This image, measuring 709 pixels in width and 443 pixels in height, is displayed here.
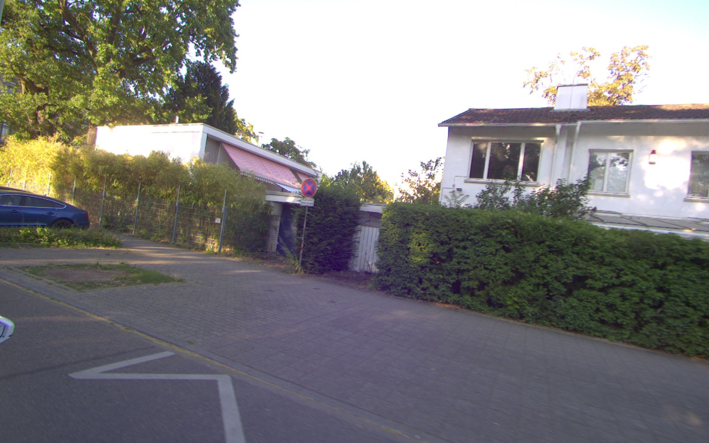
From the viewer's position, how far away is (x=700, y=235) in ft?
26.6

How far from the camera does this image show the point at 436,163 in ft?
76.0

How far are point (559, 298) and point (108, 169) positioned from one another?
17876 millimetres

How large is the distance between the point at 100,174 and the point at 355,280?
12.9 m

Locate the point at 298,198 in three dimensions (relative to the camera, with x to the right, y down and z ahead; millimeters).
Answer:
(-2323, -1276, 14577)

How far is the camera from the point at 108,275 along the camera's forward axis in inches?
309

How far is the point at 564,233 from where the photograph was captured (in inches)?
318

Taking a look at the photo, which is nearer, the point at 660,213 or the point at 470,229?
the point at 470,229

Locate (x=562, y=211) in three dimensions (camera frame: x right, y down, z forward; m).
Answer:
(5.49, -0.51, 9.69)

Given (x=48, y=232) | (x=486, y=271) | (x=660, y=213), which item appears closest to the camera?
(x=486, y=271)

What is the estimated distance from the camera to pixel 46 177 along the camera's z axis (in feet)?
62.9

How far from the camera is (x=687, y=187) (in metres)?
11.6

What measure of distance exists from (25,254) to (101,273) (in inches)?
110

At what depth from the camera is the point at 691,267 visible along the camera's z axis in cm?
729

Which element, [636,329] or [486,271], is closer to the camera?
[636,329]

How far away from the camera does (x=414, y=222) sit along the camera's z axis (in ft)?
31.2

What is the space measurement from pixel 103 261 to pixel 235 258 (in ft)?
14.2

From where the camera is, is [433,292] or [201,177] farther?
[201,177]

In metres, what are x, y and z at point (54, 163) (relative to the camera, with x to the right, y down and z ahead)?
(-15.14, -3.26, 18.27)

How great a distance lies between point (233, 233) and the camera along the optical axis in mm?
13857

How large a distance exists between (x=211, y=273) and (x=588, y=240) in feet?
29.2

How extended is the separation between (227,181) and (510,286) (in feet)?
34.2

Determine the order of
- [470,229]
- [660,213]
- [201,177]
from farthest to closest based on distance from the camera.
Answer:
[201,177] > [660,213] > [470,229]
